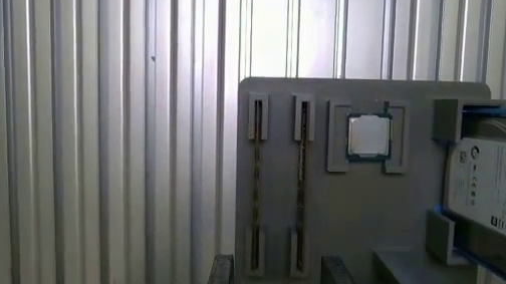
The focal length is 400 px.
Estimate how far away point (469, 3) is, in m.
0.320
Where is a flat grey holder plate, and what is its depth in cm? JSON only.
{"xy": [360, 220], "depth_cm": 33.1}
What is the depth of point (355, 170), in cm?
32.6
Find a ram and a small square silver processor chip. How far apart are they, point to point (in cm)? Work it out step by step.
Ram: pixel (301, 184), depth: about 32.6 cm
Small square silver processor chip: pixel (368, 135), depth: about 31.3 cm
Difference in the image plane: about 6.5 cm
Depth difference = 32.6 - 31.3 = 1.3 cm
Distance = sqrt(difference in the image plane^2 + depth difference^2) = sqrt(6.5^2 + 1.3^2) = 6.6 cm
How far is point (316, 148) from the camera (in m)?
0.324
